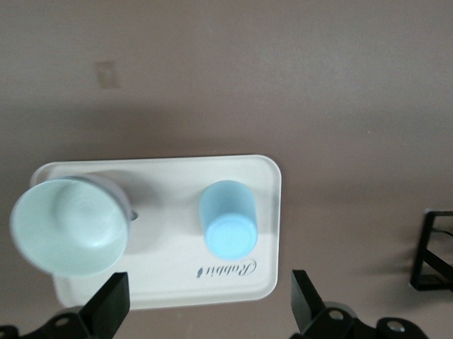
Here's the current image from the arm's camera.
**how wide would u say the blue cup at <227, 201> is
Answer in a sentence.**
The real-world width of the blue cup at <227, 201> is close to 60 mm.

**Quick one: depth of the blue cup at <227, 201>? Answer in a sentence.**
The depth of the blue cup at <227, 201> is 307 mm.

